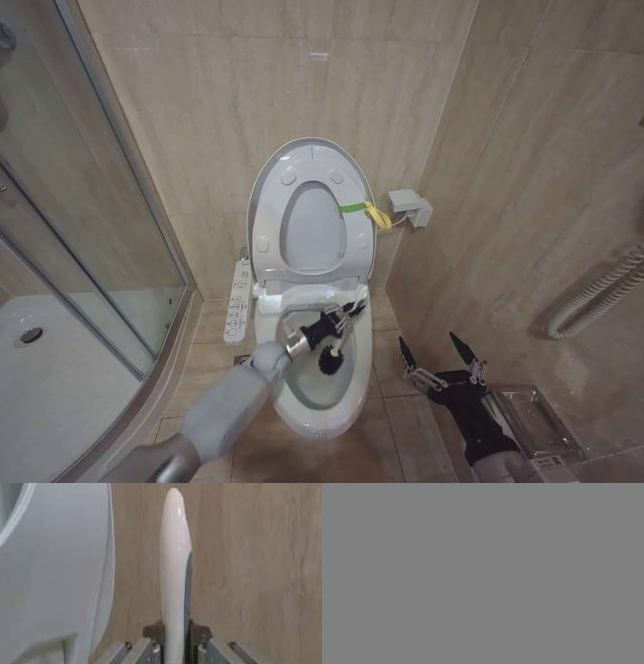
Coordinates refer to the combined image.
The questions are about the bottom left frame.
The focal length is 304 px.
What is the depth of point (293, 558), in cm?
51.9
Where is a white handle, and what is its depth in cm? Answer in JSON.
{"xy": [176, 578], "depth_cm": 19.4}
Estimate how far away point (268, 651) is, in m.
0.530
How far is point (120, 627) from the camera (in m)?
0.655
